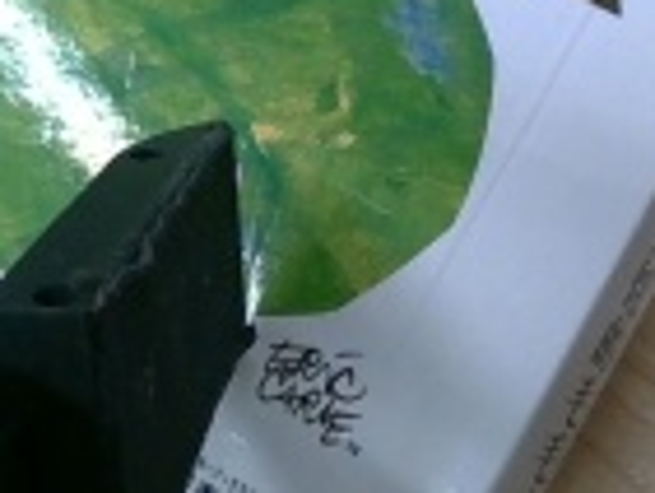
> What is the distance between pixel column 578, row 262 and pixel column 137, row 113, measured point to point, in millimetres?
48
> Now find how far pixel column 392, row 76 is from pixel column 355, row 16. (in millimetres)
8
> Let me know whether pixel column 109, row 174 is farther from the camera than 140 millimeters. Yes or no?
no
